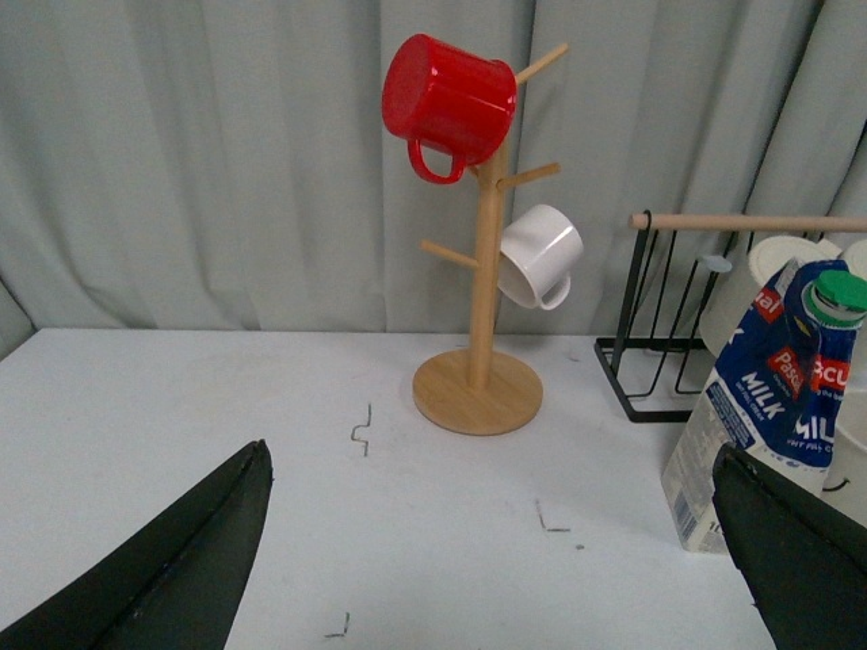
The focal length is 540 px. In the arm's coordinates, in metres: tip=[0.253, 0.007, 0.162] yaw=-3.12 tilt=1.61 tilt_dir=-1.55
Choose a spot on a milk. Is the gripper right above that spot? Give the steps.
Milk: pixel (759, 408)
Spot straight below the gripper: below the picture
Gap right in the picture ≈ 0.198 m
Gap up in the picture ≈ 0.194 m
Picture right, in the arm's axes = (cos(yaw), sin(yaw)) = (cos(-3.12), sin(-3.12)) = (-1.000, -0.022)
Picture up, in the arm's axes = (-sin(yaw), cos(yaw)) = (0.022, -1.000)
Move = gap right * picture right + gap up * picture up = 0.198 * (-1.000, -0.022) + 0.194 * (0.022, -1.000) = (-0.194, -0.198) m
New position = tip + move = (0.253, 0.007) + (-0.194, -0.198) = (0.059, -0.191) m
Length of the move = sqrt((-0.194)^2 + (-0.198)^2) = 0.277 m
Lined up (within 0.02 m)? 0.277 >= 0.02, so no
